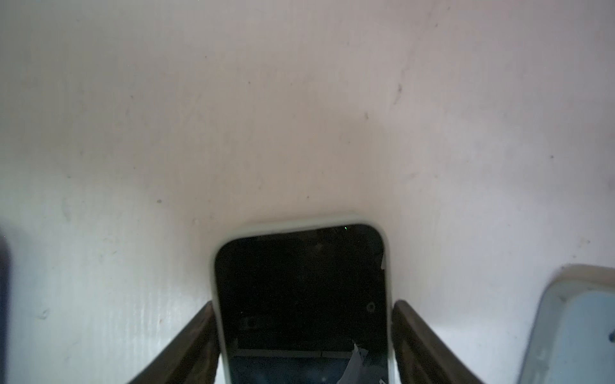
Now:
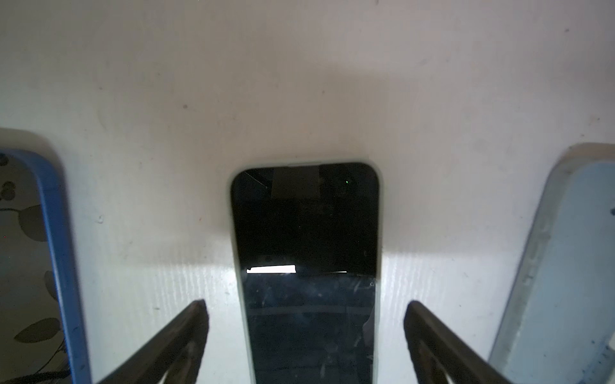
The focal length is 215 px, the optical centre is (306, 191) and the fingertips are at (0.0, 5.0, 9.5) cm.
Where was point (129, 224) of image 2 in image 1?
[78, 321]
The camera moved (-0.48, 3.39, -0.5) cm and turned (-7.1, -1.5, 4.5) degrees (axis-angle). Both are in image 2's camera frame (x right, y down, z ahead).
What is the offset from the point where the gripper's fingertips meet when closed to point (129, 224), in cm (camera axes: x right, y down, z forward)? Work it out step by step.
Match in image 1: (78, 321)
Lens distortion: small
With the camera's turn undone = (78, 321) rotated by (7.1, 1.5, -4.5) degrees = (113, 300)
Parallax in y = 300 - 224 = 76 px
Pixels from centre = 300 - 191 = 109 px
Depth = (focal length * move down - pixels from centre * move ahead) / parallax = (215 * 3.39 - 109 * (-0.5)) / 76 = (728.85 - (-54.5)) / 76 = 783.35 / 76 = 10.3 cm
Right of the camera = (x - centre x) * depth / focal length = (129 - 306) * 10.3 / 215 = -8.5 cm
Down from the camera = (y - centre y) * depth / focal length = (224 - 191) * 10.3 / 215 = 1.6 cm
From the fingertips = (right, down, depth) - fingertips = (-8.5, 1.6, 10.3) - (0.0, 5.0, 9.5) = (-8.5, -3.4, 0.8) cm
Between the fingers? no
